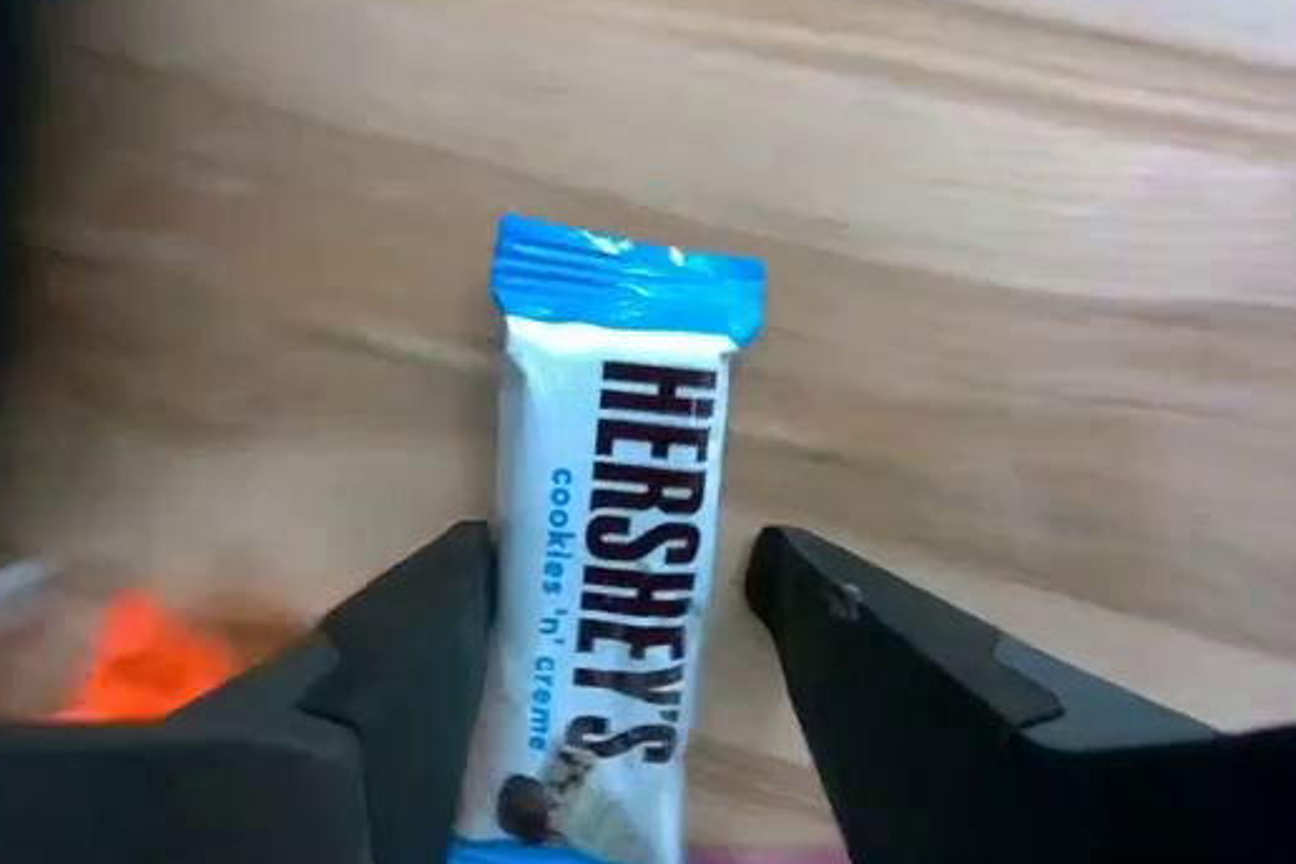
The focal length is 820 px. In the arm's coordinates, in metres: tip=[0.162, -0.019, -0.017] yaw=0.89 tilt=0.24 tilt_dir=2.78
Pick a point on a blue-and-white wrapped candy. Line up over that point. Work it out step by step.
Blue-and-white wrapped candy: pixel (614, 568)
Where the gripper would land: (648, 565)
Offset right in the picture ≈ -0.004 m
Offset up in the picture ≈ 0.005 m
Picture right, in the arm's axes = (cos(yaw), sin(yaw)) = (cos(0.89), sin(0.89)) = (0.629, 0.777)
Picture up, in the arm's axes = (-sin(yaw), cos(yaw)) = (-0.777, 0.629)
Move = offset right * picture right + offset up * picture up = -0.004 * (0.629, 0.777) + 0.005 * (-0.777, 0.629) = (-0.006, 0.000) m
Goal = tip + move = (0.162, -0.019) + (-0.006, 0.000) = (0.156, -0.019) m
Length of the move = sqrt((-0.006)^2 + 0.000^2) = 0.006 m
Lined up before moving (within 0.02 m)? 0.006 < 0.02, so yes
